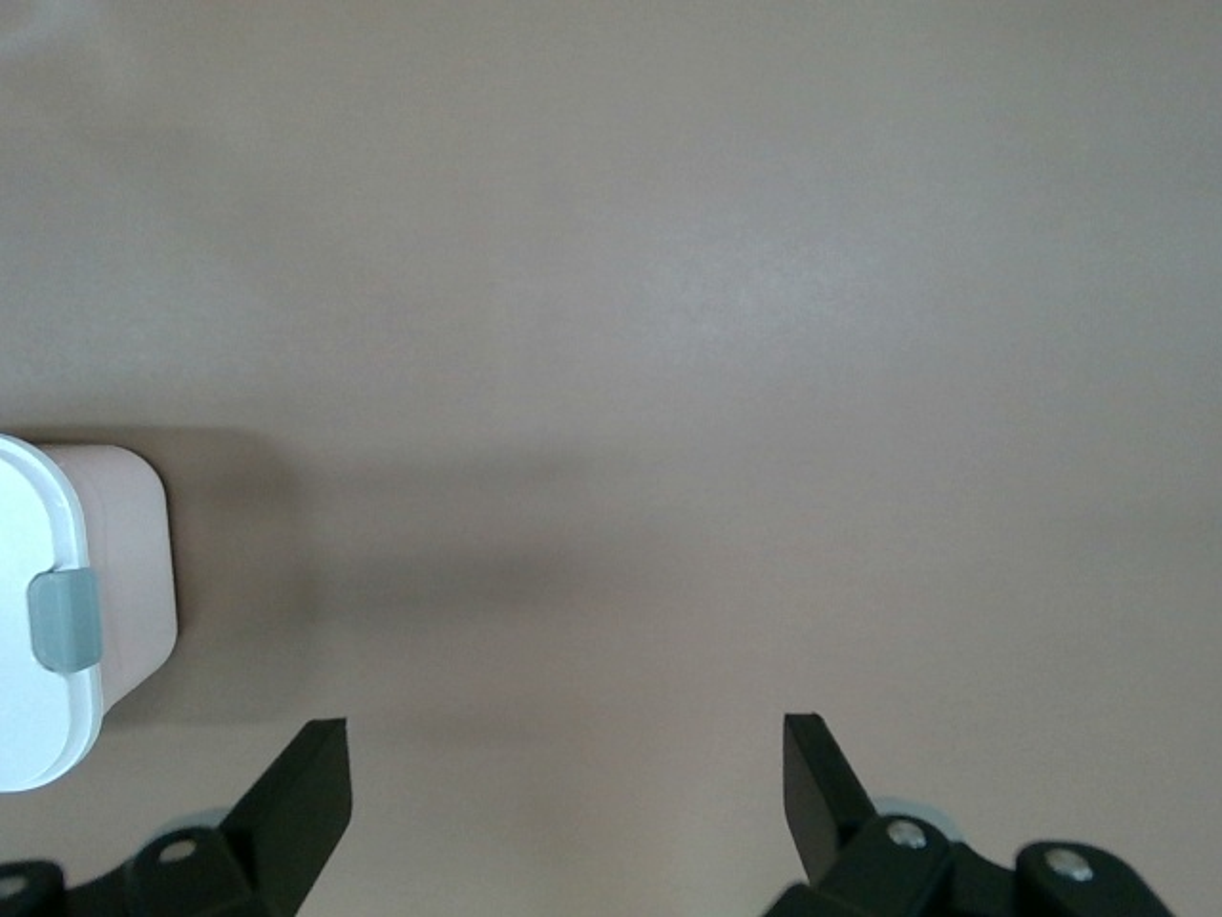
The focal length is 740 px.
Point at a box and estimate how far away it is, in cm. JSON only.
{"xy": [77, 612], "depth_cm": 46.6}
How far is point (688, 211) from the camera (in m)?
0.561
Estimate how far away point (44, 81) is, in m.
0.559
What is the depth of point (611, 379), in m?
0.581
